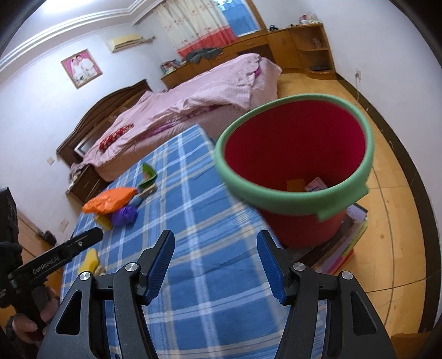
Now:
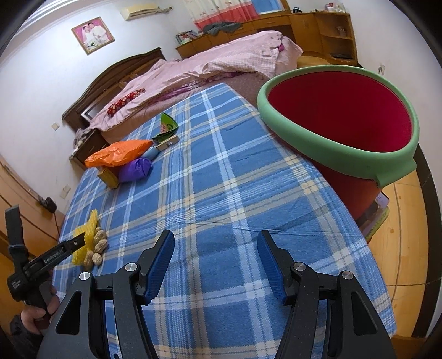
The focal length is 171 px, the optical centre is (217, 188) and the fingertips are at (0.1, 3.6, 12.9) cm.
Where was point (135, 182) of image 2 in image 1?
[124, 226]
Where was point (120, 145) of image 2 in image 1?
[110, 193]
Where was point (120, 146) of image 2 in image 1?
[110, 194]
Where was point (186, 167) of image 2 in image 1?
[162, 215]
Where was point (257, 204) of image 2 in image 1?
[209, 246]
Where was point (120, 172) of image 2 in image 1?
[112, 217]
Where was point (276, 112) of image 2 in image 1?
[226, 166]
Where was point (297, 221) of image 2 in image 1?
[236, 259]
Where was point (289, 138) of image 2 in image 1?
[235, 190]
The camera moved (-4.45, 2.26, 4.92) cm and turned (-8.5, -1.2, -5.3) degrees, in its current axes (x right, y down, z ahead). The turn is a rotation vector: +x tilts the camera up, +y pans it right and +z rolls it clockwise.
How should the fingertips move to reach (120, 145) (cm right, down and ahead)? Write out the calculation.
In image 1: (110, 193)
Lens distortion: too large to triangulate
Depth by eye ≈ 27.2 cm
Right of the camera ≈ -17.8 cm
Down from the camera ≈ -7.9 cm
From the fingertips = (right, down, depth) - fingertips = (-17.8, -7.9, 27.2) - (0.1, 3.6, 12.9) = (-17.9, -11.5, 14.3) cm
Is that point where the fingertips would close? no
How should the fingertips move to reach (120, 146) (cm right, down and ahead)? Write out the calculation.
In image 1: (110, 194)
Lens distortion: too large to triangulate
Depth by eye ≈ 27.2 cm
Right of the camera ≈ -18.0 cm
Down from the camera ≈ -7.9 cm
From the fingertips = (right, down, depth) - fingertips = (-18.0, -7.9, 27.2) - (0.1, 3.6, 12.9) = (-18.1, -11.5, 14.3) cm
Is that point where the fingertips would close? no
